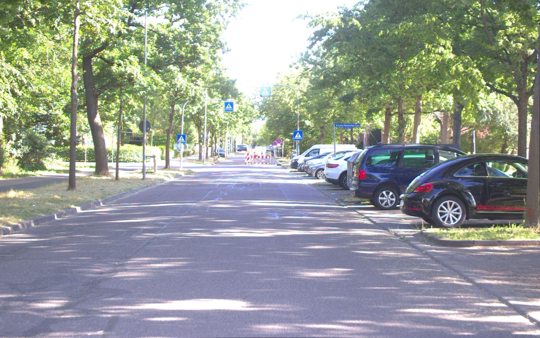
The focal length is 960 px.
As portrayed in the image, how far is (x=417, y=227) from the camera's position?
19717mm

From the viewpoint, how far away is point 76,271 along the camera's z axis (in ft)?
40.9

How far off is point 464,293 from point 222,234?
7742 millimetres

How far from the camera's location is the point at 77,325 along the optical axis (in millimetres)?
8657

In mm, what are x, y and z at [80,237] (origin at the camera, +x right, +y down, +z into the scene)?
(-3429, 1300, 17569)

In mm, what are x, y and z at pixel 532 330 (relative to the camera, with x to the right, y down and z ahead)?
(2288, 1415, 8328)

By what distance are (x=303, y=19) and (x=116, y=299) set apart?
21018 millimetres

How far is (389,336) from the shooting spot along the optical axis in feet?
26.2

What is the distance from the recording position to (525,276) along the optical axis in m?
11.9

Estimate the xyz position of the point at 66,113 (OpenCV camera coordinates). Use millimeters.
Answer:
(-12934, -3324, 61682)

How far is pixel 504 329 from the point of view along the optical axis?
8318 mm

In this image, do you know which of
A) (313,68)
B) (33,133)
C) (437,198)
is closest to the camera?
(437,198)

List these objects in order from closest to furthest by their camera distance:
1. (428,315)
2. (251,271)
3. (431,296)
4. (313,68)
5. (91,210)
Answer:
(428,315) < (431,296) < (251,271) < (91,210) < (313,68)

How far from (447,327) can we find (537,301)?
73.3 inches

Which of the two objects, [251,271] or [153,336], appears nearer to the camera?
[153,336]

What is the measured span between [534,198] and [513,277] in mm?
4965

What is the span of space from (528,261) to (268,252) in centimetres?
378

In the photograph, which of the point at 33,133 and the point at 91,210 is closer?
the point at 91,210

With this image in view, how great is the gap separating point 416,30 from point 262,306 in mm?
20177

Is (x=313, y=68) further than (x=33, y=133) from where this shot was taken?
Yes

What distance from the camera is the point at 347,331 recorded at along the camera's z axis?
8.19m

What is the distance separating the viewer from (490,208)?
62.0ft

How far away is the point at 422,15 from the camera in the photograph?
3091cm
